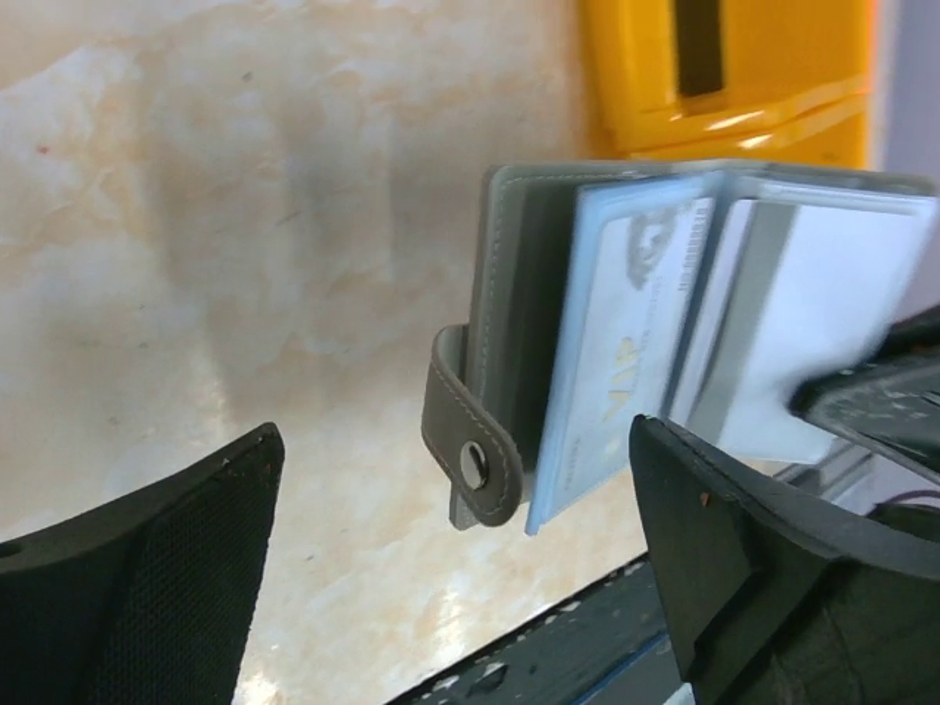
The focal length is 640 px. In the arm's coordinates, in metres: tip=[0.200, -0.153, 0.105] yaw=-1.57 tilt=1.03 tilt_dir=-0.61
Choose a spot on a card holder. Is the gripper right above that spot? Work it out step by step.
Card holder: pixel (492, 356)
Spot straight below the gripper: (462, 434)
Gap right in the image ≈ 0.008 m
Gap up in the image ≈ 0.018 m
Image right, in the arm's axes = (cos(yaw), sin(yaw)) = (cos(-1.57), sin(-1.57)) = (0.001, -1.000)
Image up, in the arm's axes = (-sin(yaw), cos(yaw)) = (1.000, 0.001)
Move = gap right × image right + gap up × image up = 0.008 × (0.001, -1.000) + 0.018 × (1.000, 0.001) = (0.018, -0.008) m
Goal = tip + move = (0.200, -0.153) + (0.018, -0.008) = (0.218, -0.161) m
Length of the move = √(0.018² + (-0.008)²) = 0.01970 m
Lined up (within 0.02 m)? 0.01970 < 0.02, so yes
